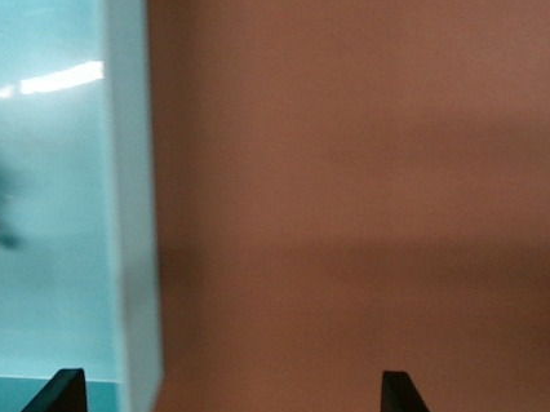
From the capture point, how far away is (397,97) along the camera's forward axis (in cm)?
34.1

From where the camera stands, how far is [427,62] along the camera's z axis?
1.100 feet

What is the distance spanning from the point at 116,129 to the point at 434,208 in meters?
0.222

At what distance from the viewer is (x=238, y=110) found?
1.142 feet

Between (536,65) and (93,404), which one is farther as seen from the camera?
(93,404)

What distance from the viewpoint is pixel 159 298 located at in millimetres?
382

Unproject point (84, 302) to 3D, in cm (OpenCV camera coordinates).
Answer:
(-14.9, 7.6, 38.6)

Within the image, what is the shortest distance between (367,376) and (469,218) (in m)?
0.143

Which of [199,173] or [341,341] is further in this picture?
[341,341]

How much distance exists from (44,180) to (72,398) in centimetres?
26.2

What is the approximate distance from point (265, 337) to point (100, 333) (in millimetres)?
131

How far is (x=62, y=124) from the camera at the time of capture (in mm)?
356

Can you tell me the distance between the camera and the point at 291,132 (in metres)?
0.350

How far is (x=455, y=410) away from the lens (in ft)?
1.282

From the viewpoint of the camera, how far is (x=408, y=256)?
14.38 inches

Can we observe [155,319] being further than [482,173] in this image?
Yes

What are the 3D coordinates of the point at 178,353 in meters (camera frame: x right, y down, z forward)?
(-0.076, 0.116, 0.391)

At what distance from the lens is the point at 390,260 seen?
366mm

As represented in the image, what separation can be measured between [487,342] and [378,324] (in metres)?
0.083

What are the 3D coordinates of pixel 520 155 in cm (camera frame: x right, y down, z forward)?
(16.9, -3.5, 34.6)

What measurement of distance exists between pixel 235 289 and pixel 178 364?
8.0 cm
